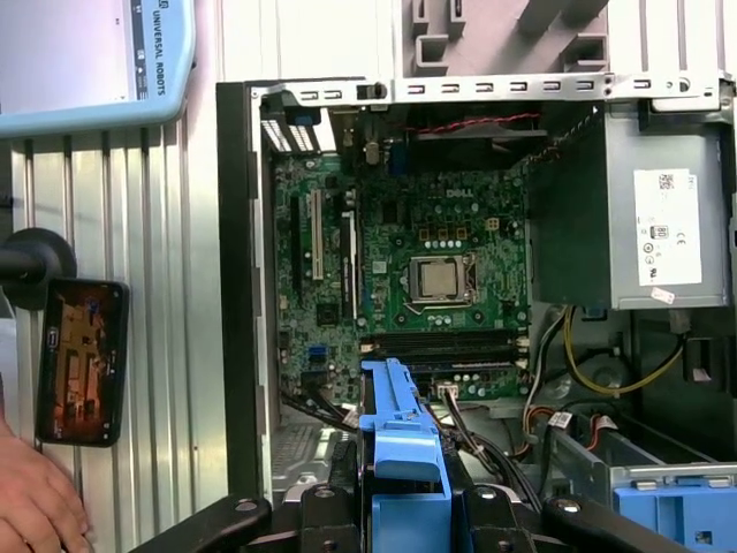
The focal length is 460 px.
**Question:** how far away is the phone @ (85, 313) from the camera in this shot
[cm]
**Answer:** 44.7 centimetres

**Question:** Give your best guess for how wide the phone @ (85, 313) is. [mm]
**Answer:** 83 millimetres

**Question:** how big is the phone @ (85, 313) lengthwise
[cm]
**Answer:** 16.5 centimetres

